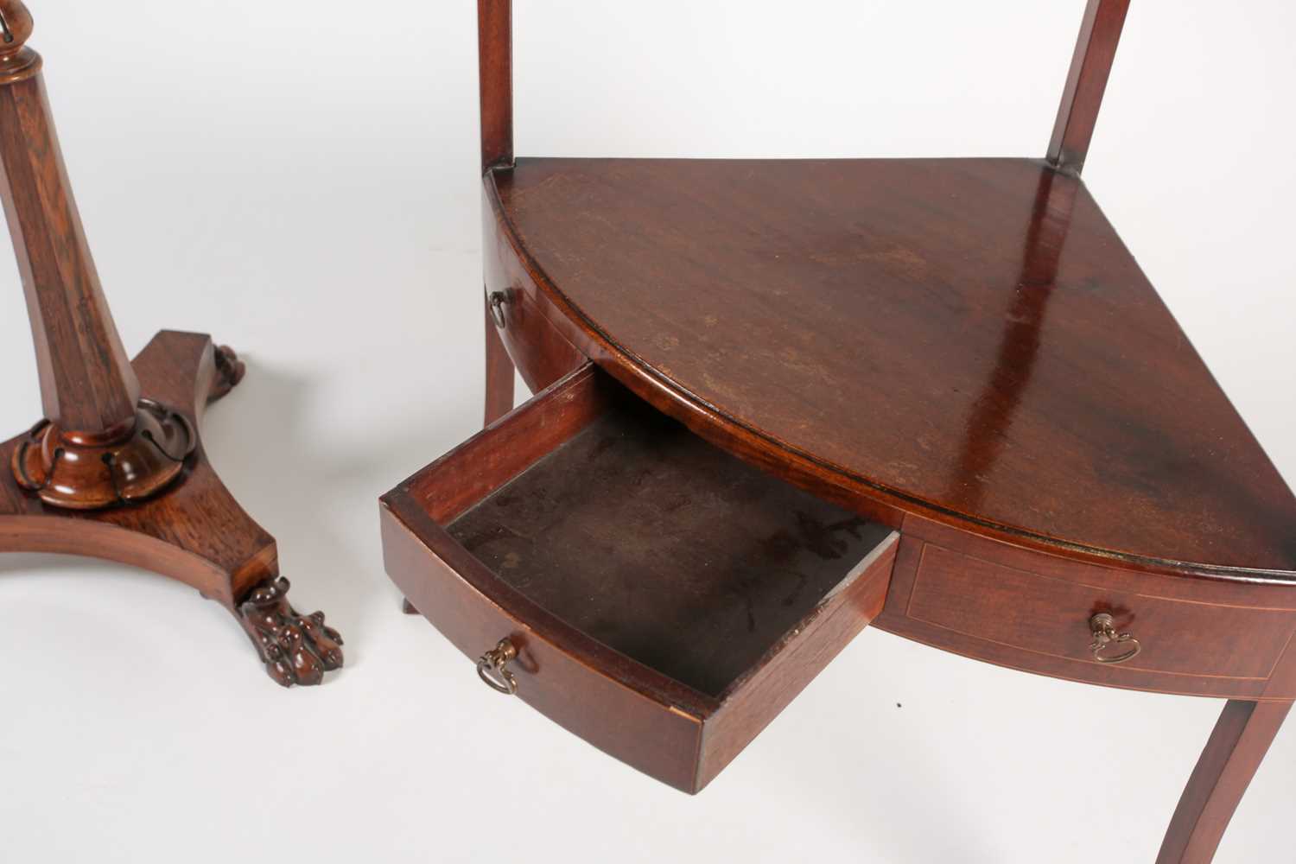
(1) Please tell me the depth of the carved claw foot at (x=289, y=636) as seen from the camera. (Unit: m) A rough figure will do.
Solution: Around 1.4 m.
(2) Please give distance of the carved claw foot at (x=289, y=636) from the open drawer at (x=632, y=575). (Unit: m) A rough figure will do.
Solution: Looks like 0.4 m.
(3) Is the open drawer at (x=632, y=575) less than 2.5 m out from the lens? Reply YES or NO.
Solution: YES
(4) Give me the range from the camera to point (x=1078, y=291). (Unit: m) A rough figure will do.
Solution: 1.3 m, roughly.
